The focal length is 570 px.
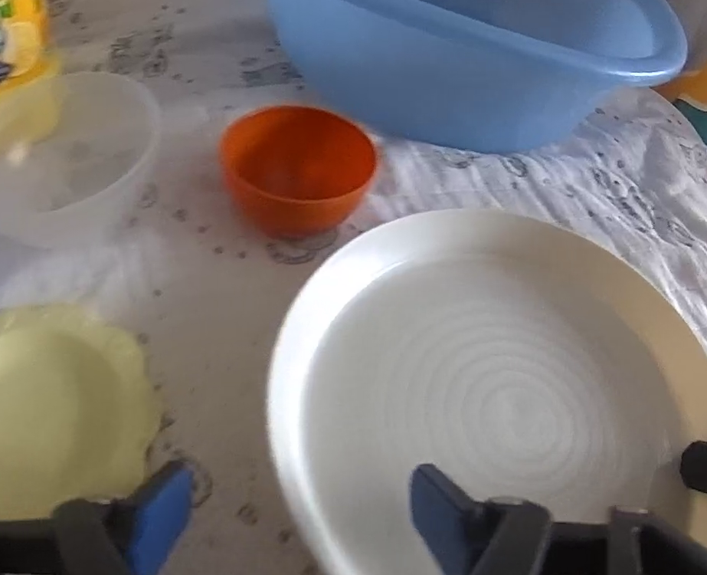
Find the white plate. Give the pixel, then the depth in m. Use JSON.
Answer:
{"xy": [501, 396], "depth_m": 0.202}

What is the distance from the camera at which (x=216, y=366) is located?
201mm

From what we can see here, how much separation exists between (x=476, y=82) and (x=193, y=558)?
0.728 feet

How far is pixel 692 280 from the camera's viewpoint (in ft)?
0.88

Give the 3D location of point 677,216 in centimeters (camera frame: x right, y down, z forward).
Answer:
(19.7, -4.6, 30.4)

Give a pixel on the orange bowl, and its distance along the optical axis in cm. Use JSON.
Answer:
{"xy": [298, 166], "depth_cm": 25.8}

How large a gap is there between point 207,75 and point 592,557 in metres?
0.31

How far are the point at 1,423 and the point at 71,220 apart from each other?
0.08m

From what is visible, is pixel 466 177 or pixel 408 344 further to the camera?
pixel 466 177

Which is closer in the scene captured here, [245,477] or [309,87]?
[245,477]

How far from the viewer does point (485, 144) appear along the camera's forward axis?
291 millimetres

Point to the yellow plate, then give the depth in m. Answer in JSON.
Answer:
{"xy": [34, 412], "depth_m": 0.175}

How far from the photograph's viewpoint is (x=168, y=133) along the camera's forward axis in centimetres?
27.1

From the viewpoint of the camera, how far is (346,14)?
22.9cm

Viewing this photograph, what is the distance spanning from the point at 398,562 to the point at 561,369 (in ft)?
0.34

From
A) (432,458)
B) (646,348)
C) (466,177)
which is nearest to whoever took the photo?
(432,458)

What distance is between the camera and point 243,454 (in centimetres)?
18.2

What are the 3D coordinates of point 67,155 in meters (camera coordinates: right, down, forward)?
(-0.142, -0.069, 0.255)

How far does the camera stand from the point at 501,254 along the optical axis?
0.23m

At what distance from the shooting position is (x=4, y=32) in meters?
0.21
